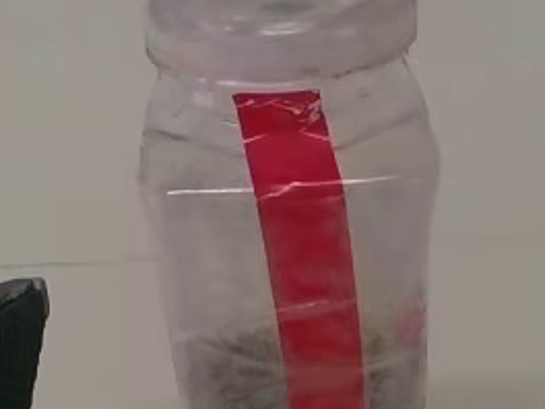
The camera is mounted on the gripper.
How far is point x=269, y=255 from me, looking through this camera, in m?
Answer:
Approximately 0.126 m
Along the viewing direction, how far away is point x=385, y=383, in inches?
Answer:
Approximately 5.6 in
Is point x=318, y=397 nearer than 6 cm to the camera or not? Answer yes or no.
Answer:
No
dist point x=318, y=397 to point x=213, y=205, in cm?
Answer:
Approximately 3.8 cm
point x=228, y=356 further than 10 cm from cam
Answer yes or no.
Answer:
Yes
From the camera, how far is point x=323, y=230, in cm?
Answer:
Approximately 12.4 cm
